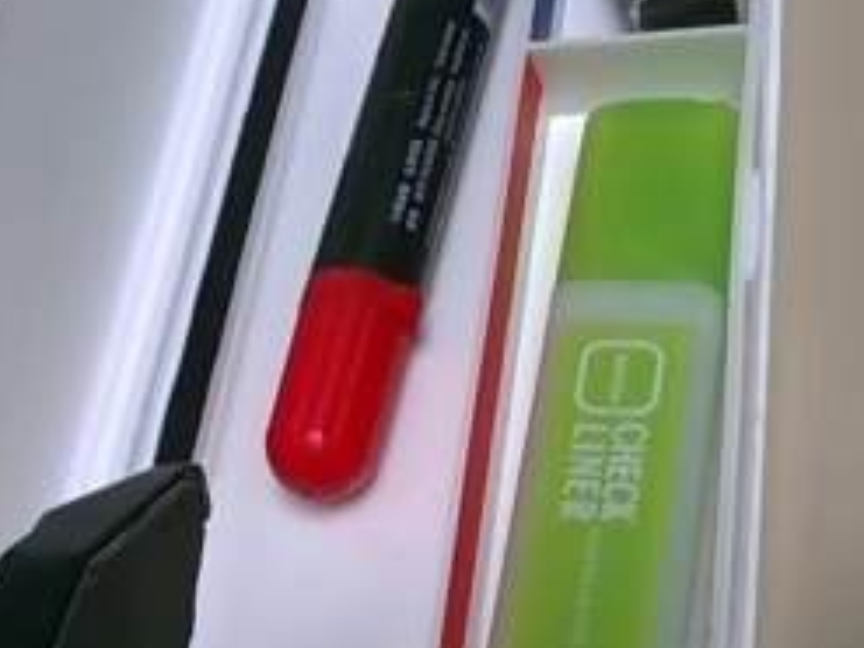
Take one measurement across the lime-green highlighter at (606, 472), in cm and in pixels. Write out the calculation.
Physical size ≈ 2.5 cm
Edges: (525, 459), (708, 489)
Apparent size = √((708 - 525)² + (489 - 459)²) = 185 px
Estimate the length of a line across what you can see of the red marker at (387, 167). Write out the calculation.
Physical size ≈ 1.6 cm
Edges: (348, 156), (448, 186)
Apparent size = √((448 - 348)² + (186 - 156)²) = 104 px
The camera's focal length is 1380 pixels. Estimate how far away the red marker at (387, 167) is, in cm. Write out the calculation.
Distance = focal length × physical size / apparent size = 1380 × 1.6 / 104 = 21.2 cm
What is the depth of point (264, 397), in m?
0.211
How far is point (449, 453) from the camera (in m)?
0.202
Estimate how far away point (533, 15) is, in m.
0.234
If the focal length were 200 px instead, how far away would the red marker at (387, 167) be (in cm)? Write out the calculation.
Distance = focal length × physical size / apparent size = 200 × 1.6 / 104 = 3.1 cm
